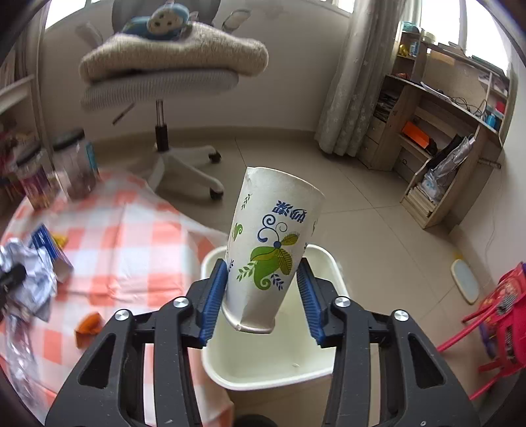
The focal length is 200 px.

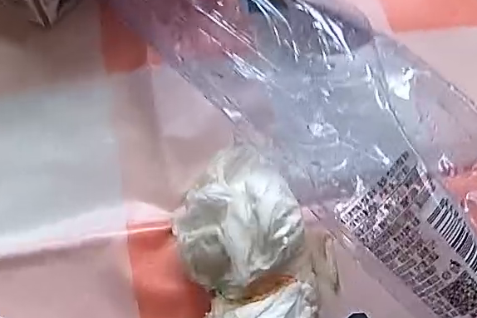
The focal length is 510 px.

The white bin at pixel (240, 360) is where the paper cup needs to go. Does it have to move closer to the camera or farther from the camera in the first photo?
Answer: farther
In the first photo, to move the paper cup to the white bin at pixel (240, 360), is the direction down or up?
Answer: down
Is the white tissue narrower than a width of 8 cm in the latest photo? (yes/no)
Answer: yes
